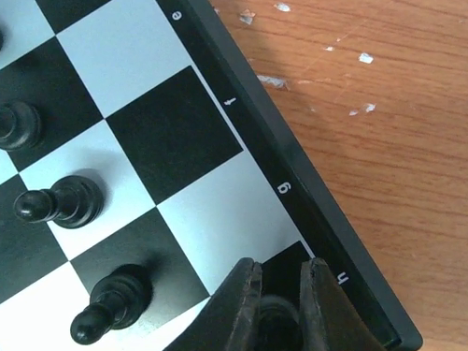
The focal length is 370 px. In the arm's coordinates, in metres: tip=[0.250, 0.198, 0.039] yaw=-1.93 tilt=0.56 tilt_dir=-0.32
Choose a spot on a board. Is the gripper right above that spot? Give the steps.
Board: pixel (155, 109)
Where the gripper would land: (286, 263)
Offset right in the picture ≈ -0.039 m
Offset up in the picture ≈ 0.046 m
Picture right, in the arm's axes = (cos(yaw), sin(yaw)) = (cos(-1.93), sin(-1.93)) = (-0.352, -0.936)
Picture up, in the arm's axes = (-sin(yaw), cos(yaw)) = (0.936, -0.352)
Move = offset right × picture right + offset up × picture up = -0.039 × (-0.352, -0.936) + 0.046 × (0.936, -0.352) = (0.057, 0.020) m
New position = tip + move = (0.250, 0.198) + (0.057, 0.020) = (0.307, 0.218) m
Length of the move = √(0.057² + 0.020²) = 0.060 m
Lined up (within 0.02 m)? 0.060 ≥ 0.02, so no
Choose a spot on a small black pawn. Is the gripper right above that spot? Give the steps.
Small black pawn: pixel (72, 203)
Where the gripper would land: (286, 263)
Offset right in the picture ≈ -0.058 m
Offset up in the picture ≈ 0.019 m
Picture right, in the arm's axes = (cos(yaw), sin(yaw)) = (cos(-1.93), sin(-1.93)) = (-0.352, -0.936)
Picture up, in the arm's axes = (-sin(yaw), cos(yaw)) = (0.936, -0.352)
Move = offset right × picture right + offset up × picture up = -0.058 × (-0.352, -0.936) + 0.019 × (0.936, -0.352) = (0.038, 0.048) m
New position = tip + move = (0.250, 0.198) + (0.038, 0.048) = (0.288, 0.246) m
Length of the move = √(0.038² + 0.048²) = 0.061 m
Lined up (within 0.02 m)? 0.061 ≥ 0.02, so no
